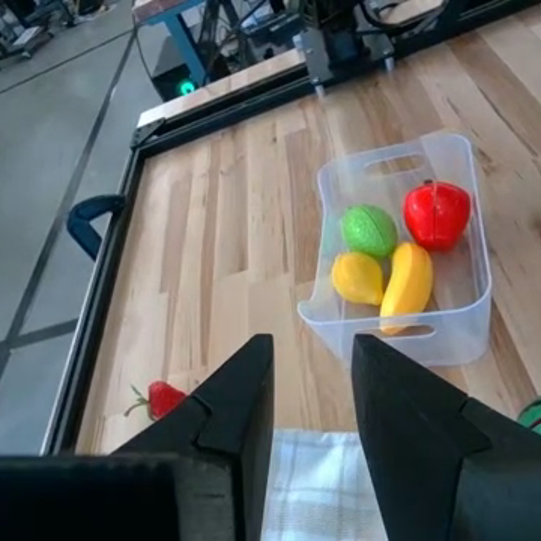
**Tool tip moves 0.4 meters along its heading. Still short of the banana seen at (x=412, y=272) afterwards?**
no

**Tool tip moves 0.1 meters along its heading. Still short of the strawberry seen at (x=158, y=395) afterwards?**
yes

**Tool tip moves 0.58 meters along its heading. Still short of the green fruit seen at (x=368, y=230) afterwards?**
no

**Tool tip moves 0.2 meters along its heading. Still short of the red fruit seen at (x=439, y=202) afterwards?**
yes

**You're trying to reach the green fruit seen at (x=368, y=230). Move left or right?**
right

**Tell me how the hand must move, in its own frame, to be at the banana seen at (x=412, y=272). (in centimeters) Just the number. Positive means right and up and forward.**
[9.9, -7.8, 27.7]

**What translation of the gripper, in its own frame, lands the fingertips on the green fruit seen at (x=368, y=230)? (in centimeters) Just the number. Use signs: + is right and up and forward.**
[7.0, -5.5, 32.4]

